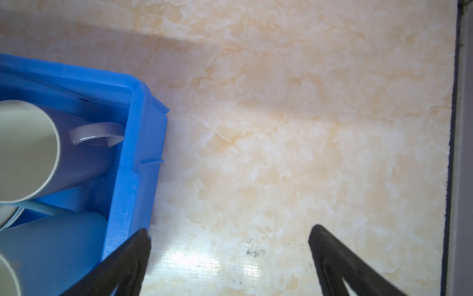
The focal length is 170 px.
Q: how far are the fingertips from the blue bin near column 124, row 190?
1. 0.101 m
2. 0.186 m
1

